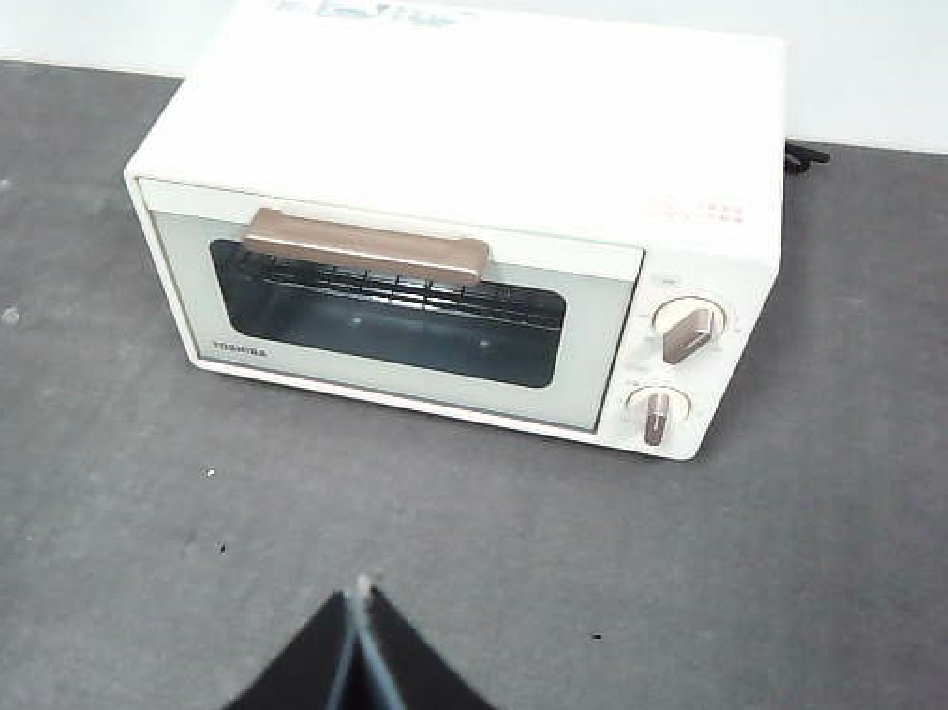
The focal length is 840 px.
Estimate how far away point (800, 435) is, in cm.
60.0
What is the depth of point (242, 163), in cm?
47.8
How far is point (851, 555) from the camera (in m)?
0.546
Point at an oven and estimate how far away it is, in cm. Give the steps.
Pixel: (480, 242)
Edges: (130, 189), (779, 254)
Size in the image = √((779 - 130)² + (254 - 189)²) = 652 px
Actual size ≈ 35.2 cm
Depth = focal length · actual size / size in the image = 840 · 35.2 / 652 = 45.3 cm
